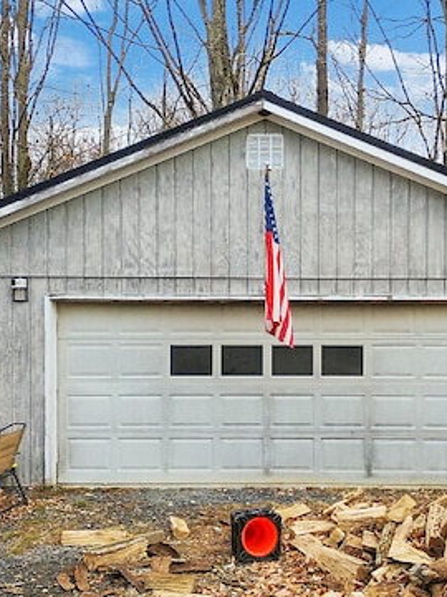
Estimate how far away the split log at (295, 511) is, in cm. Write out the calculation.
Edge pixels: (279, 515), (309, 507)
Physical size ~ 26.9 cm
Apparent size = sqrt((309 - 279)**2 + (515 - 507)**2) = 31 px
Focal length ~ 700 px
Distance from the camera = focal length * physical size / apparent size = 700 * 26.9 / 31 = 607.4 cm
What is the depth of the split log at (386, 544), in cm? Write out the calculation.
Edge pixels: (390, 522), (377, 567)
Physical size ~ 32.2 cm
Apparent size = sqrt((390 - 377)**2 + (567 - 522)**2) = 47 px
Distance from the camera = focal length * physical size / apparent size = 700 * 32.2 / 47 = 479.6 cm
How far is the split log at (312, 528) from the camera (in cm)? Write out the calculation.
Edge pixels: (288, 527), (335, 526)
Physical size ~ 36.9 cm
Apparent size = sqrt((335 - 288)**2 + (527 - 526)**2) = 47 px
Distance from the camera = focal length * physical size / apparent size = 700 * 36.9 / 47 = 549.6 cm
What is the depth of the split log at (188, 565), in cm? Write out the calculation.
Edge pixels: (169, 565), (213, 566)
Physical size ~ 31.2 cm
Apparent size = sqrt((213 - 169)**2 + (566 - 565)**2) = 44 px
Distance from the camera = focal length * physical size / apparent size = 700 * 31.2 / 44 = 496.4 cm
